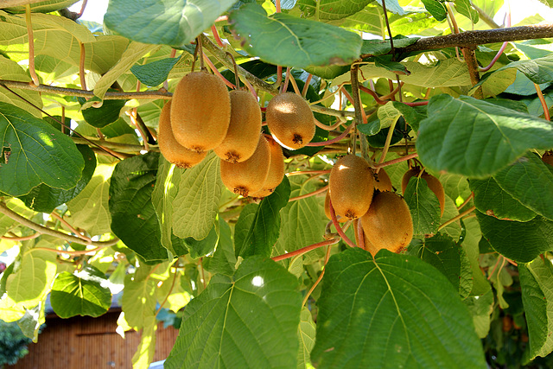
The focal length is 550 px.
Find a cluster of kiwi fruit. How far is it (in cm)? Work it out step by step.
Position in the image: (232, 131)
Edge pixels: (160, 114), (303, 145)
Size in pixels = sqrt((303 - 160)**2 + (145 - 114)**2) = 146 px
Real size ~ 11.7 cm
Distance = focal length * real size / size in pixels = 550 * 11.7 / 146 = 44.1 cm
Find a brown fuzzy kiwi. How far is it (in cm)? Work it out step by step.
Position in the image: (200, 111)
Edge pixels: (199, 150), (201, 72)
Size in pixels = sqrt((201 - 199)**2 + (150 - 72)**2) = 78 px
Real size ~ 5.9 cm
Distance = focal length * real size / size in pixels = 550 * 5.9 / 78 = 41.6 cm
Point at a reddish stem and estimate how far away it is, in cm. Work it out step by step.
Position in the image: (305, 249)
Edge pixels: (271, 258), (339, 238)
Size in pixels = sqrt((339 - 271)**2 + (258 - 238)**2) = 71 px
Real size ~ 6.8 cm
Distance = focal length * real size / size in pixels = 550 * 6.8 / 71 = 52.7 cm
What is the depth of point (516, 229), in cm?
55.9
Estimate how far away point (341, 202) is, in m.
0.480
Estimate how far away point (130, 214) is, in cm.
69.4
